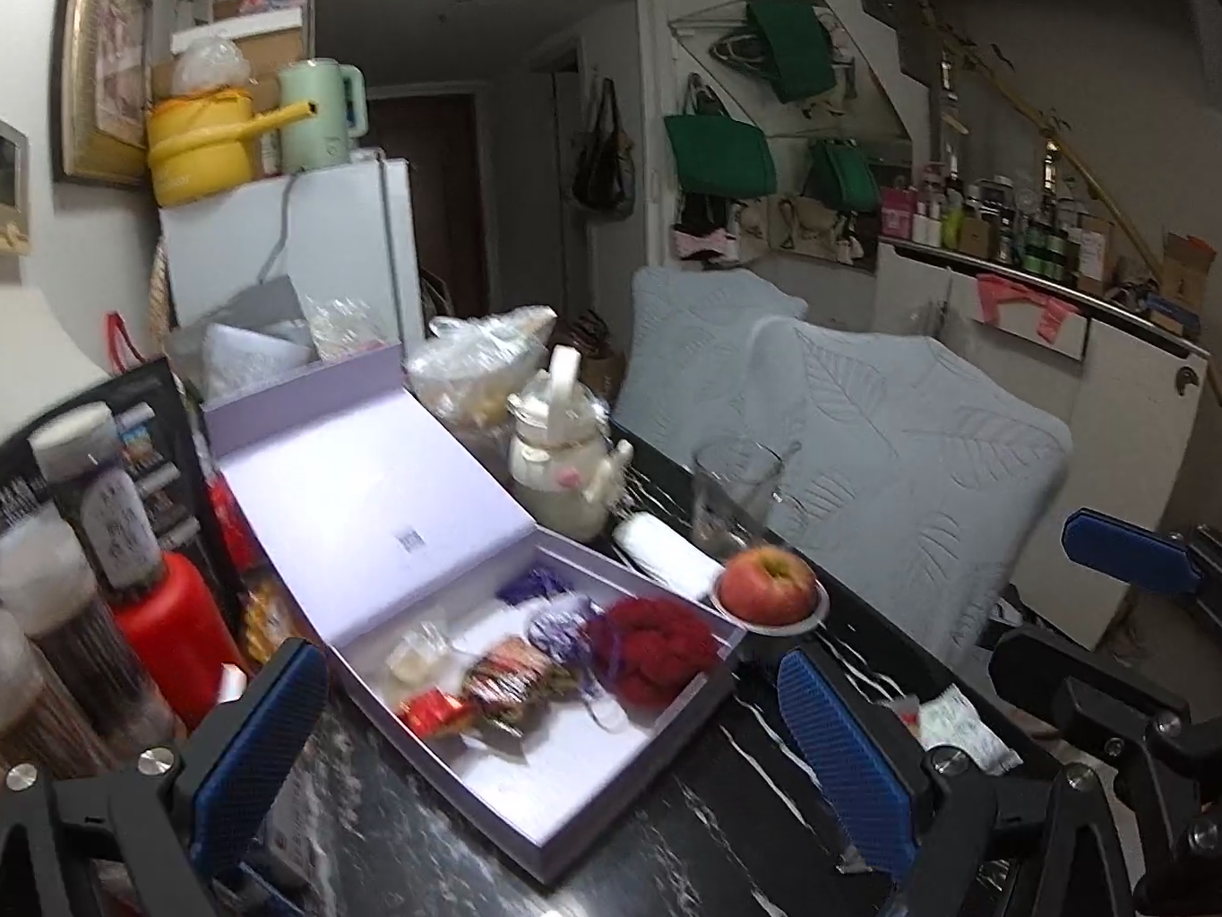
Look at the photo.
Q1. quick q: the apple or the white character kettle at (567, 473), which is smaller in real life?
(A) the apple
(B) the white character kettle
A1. A

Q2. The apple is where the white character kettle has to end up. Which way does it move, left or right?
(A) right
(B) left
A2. A

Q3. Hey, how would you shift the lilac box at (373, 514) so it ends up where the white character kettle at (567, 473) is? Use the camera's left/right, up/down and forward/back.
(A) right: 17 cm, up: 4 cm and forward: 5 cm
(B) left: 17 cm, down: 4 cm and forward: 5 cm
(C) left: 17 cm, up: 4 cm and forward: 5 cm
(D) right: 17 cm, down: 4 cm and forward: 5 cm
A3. A

